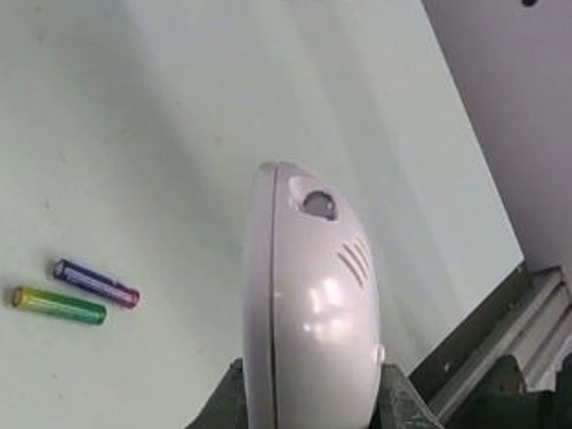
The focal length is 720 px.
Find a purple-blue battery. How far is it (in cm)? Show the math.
Position in the image: (68, 273)
Opposite edges: (54, 266), (139, 300)
Apparent size = √((139 − 54)² + (300 − 266)²) = 92 px
Physical size ≈ 4.6 cm
Depth = focal length × physical size ÷ apparent size = 720 × 4.6 ÷ 92 = 36.0 cm
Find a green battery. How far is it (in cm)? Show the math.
Position in the image: (32, 301)
Opposite edges: (11, 295), (105, 315)
Apparent size = √((105 − 11)² + (315 − 295)²) = 96 px
Physical size ≈ 4.4 cm
Depth = focal length × physical size ÷ apparent size = 720 × 4.4 ÷ 96 = 33.0 cm
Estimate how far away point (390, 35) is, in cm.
66.9
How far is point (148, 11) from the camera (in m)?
0.427
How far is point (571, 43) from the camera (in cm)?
74.8
